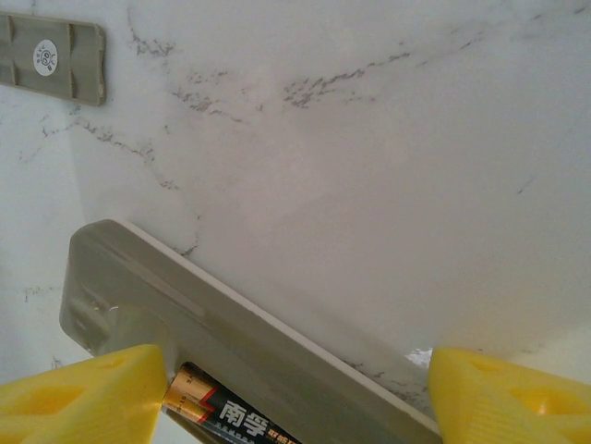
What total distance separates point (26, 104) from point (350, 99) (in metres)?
0.121

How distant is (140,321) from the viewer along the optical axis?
0.333 ft

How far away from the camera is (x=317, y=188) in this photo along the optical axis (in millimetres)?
94

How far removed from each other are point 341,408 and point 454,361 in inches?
1.13

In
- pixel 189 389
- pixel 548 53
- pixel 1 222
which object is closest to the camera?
pixel 548 53

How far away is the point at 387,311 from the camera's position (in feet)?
0.310

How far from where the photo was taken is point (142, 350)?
8.6 centimetres

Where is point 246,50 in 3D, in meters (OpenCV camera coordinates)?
(-0.013, -0.045, 0.093)

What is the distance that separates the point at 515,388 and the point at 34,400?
9.2 cm

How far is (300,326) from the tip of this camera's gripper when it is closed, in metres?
0.015

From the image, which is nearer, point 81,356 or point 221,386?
point 221,386

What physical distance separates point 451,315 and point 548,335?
0.020m

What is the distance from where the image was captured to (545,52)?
0.225 ft

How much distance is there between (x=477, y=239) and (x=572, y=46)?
0.132 feet

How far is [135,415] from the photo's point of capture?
78 millimetres

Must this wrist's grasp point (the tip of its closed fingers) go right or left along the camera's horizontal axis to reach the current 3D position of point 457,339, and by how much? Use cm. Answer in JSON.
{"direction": "right", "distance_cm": 3.9}

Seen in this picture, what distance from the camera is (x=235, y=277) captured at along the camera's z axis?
0.112 metres

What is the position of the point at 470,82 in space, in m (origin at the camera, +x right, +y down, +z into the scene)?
(0.036, -0.029, 0.075)

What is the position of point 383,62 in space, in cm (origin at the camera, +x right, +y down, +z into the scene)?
(2.0, -3.6, 8.0)

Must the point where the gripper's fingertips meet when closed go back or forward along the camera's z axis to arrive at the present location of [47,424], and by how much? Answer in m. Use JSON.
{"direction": "back", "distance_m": 0.036}

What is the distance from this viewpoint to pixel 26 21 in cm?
11.9

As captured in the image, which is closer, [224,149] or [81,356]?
[224,149]

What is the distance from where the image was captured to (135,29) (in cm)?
10.5

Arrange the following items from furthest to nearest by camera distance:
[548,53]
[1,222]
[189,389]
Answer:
[1,222] → [189,389] → [548,53]

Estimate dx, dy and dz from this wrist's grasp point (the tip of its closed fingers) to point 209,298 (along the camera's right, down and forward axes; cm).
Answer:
(-2.5, -1.6, 0.8)

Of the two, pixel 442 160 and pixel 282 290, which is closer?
pixel 442 160

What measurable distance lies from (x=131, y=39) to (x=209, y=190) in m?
0.050
